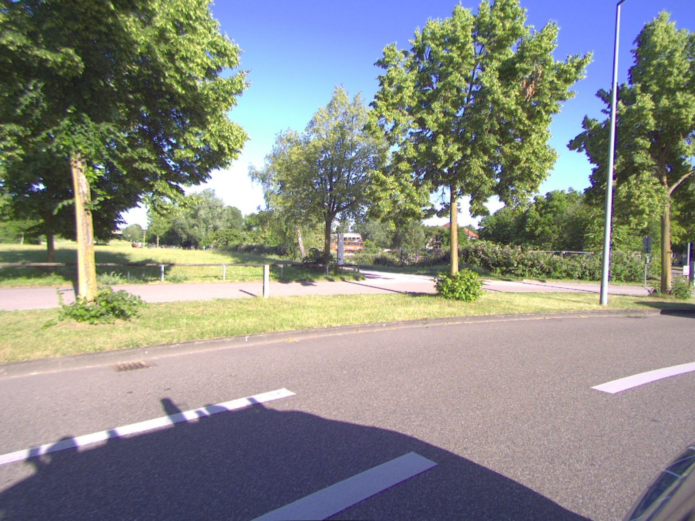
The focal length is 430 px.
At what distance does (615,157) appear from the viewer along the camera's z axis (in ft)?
54.5

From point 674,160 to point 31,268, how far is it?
26023mm

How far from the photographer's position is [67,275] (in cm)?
1404

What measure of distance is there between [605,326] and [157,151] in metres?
10.8

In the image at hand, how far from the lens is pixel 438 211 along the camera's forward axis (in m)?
15.1

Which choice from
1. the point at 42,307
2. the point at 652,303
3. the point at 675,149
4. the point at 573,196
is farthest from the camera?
the point at 573,196

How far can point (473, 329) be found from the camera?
8776mm

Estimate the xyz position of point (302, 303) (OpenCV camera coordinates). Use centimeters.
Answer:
(-120, 109, 1133)

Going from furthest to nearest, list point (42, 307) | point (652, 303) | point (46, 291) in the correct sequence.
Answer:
point (652, 303)
point (46, 291)
point (42, 307)

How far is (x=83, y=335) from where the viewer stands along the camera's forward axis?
642 centimetres

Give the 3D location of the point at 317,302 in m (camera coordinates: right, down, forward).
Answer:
(-0.81, 1.07, 11.46)

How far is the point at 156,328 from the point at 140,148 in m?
3.77

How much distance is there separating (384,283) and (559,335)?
9.53m

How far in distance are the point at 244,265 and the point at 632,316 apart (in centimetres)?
1509

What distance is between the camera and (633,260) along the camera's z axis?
97.4 feet

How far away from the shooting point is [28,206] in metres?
12.9

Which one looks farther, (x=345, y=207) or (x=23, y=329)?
(x=345, y=207)

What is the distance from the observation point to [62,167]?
12225 mm

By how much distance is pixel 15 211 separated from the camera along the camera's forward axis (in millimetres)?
12959

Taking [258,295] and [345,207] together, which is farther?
[345,207]

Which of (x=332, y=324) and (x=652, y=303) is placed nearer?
(x=332, y=324)

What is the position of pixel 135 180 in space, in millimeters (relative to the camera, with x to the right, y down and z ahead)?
(-4834, -1751, 9588)

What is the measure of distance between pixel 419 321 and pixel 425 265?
62.4ft
